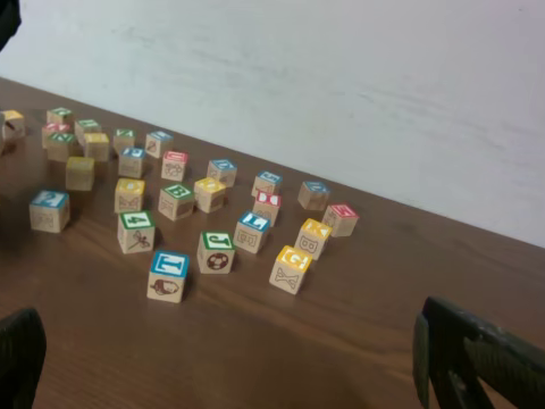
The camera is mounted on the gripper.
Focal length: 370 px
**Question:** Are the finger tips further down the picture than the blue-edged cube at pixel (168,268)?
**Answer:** Yes.

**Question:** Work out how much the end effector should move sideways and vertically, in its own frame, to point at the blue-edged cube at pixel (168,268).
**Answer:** 4.9 cm to the left and 11.1 cm down.

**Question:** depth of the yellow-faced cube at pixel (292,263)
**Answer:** 35.7 cm.

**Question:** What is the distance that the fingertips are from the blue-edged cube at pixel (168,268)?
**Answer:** 22.6 cm.

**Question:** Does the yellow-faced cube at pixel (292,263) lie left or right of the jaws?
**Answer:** Right.

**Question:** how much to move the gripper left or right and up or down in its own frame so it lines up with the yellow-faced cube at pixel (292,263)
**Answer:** 6.4 cm to the right and 13.0 cm down.

